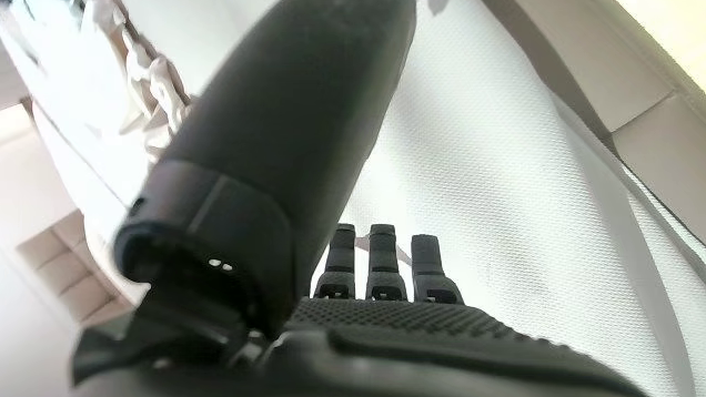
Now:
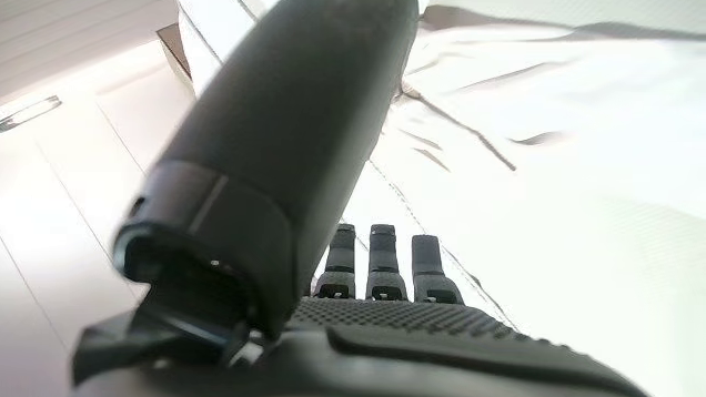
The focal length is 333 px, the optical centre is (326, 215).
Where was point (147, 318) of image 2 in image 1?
on the gripper
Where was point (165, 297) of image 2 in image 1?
on the gripper
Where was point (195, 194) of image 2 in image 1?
on the gripper
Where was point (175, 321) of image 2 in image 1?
on the gripper
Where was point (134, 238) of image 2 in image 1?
on the gripper
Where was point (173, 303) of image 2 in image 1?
on the gripper
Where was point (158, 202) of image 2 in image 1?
on the gripper
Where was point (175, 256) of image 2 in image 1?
on the gripper
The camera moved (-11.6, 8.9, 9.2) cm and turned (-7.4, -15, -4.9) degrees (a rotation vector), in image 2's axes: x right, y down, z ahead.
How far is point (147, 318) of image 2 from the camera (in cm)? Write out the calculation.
In image 1: it moves with the camera, so can't triangulate
Depth by eye: about 5.1 cm
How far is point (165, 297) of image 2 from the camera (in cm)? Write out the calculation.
In image 1: it moves with the camera, so can't triangulate
Depth by eye: about 5.2 cm
